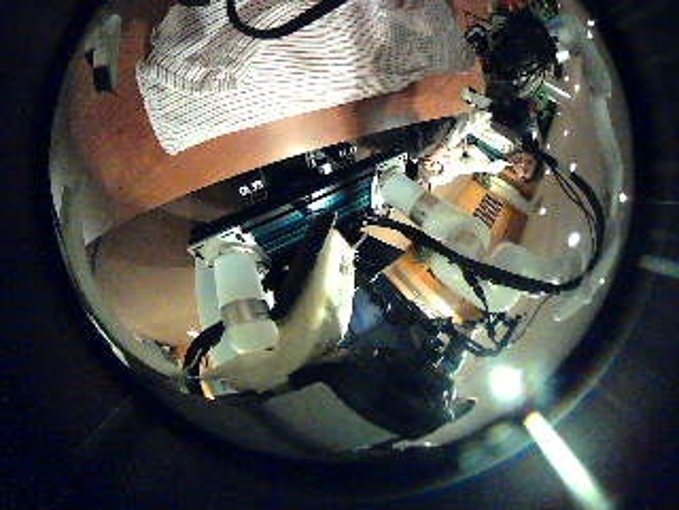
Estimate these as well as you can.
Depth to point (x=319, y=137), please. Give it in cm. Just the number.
22.6
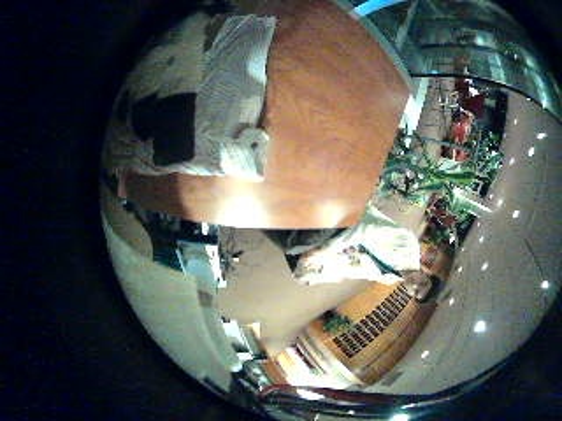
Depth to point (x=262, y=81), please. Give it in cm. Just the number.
17.0
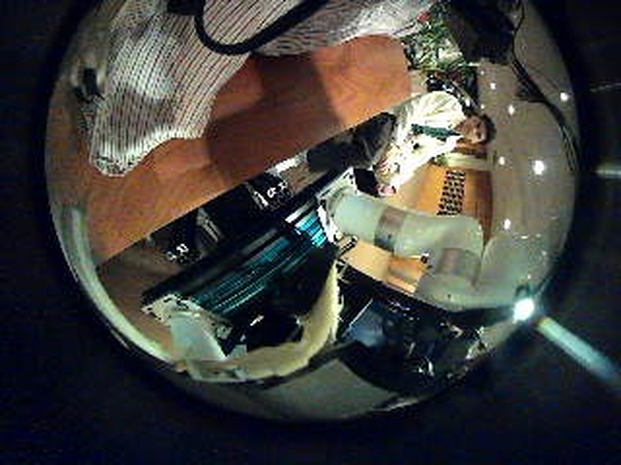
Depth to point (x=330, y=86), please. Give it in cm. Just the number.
22.8
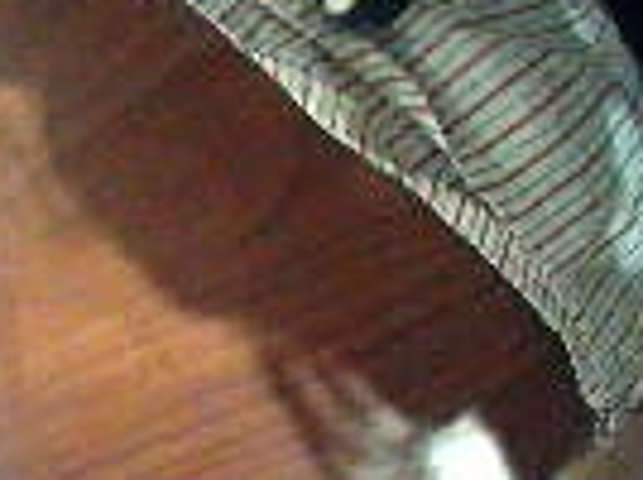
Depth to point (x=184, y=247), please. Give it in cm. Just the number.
7.8
